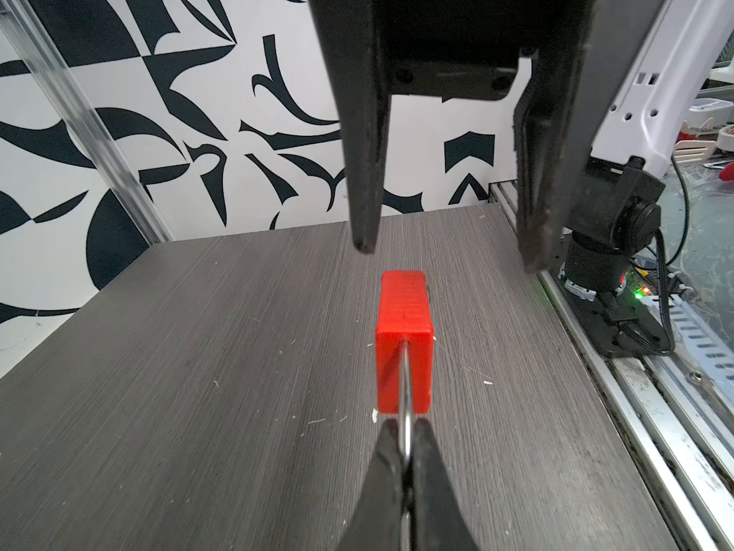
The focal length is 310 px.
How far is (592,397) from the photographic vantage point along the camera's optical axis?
26.3 centimetres

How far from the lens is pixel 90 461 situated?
1.112 ft

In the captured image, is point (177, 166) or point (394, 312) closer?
point (394, 312)

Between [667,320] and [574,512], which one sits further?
[667,320]

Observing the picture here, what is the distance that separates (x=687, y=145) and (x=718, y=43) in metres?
0.453

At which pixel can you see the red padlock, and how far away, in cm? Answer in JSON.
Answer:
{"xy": [405, 343], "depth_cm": 10.6}

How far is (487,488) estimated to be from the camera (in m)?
0.235

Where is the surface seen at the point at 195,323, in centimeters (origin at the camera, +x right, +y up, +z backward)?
(-23.5, -6.1, -46.7)

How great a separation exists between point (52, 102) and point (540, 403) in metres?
0.839

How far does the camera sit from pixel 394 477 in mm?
71

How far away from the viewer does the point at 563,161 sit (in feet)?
0.243

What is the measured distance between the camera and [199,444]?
324 millimetres

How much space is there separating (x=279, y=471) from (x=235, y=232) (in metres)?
0.561

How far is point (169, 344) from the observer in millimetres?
445

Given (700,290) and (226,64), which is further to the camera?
(226,64)

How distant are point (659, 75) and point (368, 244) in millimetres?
311

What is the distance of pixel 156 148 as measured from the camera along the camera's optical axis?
63.9 centimetres

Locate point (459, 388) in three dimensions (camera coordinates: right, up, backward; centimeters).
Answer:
(9.4, -10.4, -30.1)
